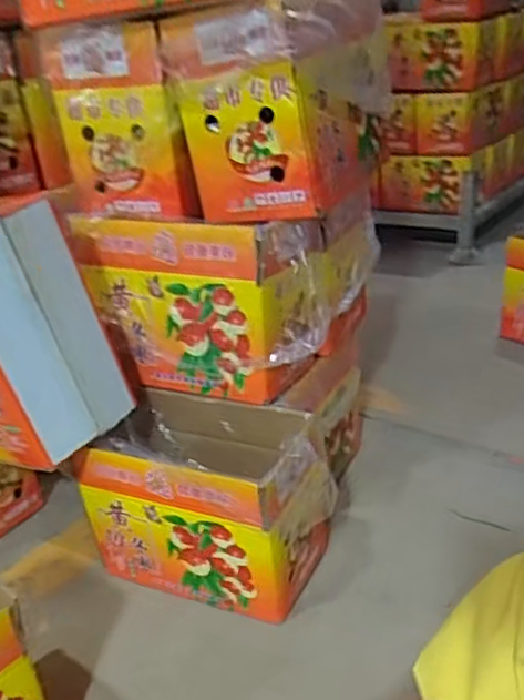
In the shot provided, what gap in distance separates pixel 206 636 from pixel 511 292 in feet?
3.910

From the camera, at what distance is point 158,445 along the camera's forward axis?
120.7 centimetres

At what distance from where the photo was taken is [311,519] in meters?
1.036

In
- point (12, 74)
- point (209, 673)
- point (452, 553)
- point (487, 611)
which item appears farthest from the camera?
point (12, 74)

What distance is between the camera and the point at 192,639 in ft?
3.412

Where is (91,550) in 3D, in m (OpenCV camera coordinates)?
(-0.306, 0.363, 1.237)

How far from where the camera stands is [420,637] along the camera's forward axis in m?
1.012

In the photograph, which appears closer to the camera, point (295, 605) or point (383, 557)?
point (295, 605)

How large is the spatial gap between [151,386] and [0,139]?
54.8 centimetres

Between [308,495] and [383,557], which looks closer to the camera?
[308,495]

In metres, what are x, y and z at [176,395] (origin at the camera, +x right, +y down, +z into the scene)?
(-0.140, 0.079, 1.169)

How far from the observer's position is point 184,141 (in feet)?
3.497

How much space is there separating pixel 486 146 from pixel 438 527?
1.745 m

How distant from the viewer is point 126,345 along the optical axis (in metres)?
1.181

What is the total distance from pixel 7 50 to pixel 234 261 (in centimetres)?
63.9

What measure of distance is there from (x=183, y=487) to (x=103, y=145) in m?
0.522

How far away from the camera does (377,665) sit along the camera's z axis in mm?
1008

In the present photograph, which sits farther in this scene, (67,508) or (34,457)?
(67,508)

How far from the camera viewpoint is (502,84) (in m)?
2.483

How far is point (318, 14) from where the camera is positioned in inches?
37.40

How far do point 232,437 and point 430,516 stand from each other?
395mm

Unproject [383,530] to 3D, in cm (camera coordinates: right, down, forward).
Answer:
(21.9, 32.6, 122.9)

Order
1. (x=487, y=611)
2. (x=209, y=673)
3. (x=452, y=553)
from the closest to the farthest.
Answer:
1. (x=487, y=611)
2. (x=209, y=673)
3. (x=452, y=553)
